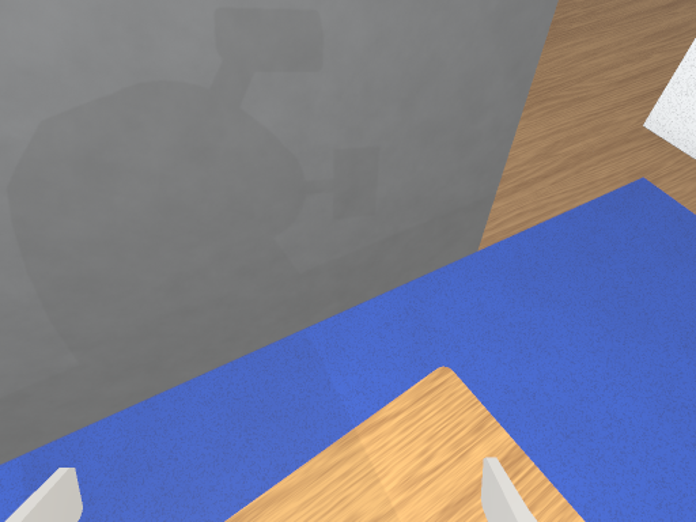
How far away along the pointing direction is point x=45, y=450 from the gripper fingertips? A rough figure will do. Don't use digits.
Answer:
Ten inches.
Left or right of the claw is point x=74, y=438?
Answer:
Left.
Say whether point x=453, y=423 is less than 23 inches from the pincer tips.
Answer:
Yep.
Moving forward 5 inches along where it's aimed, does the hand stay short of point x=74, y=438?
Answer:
Yep.
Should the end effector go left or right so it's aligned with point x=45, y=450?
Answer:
Left.
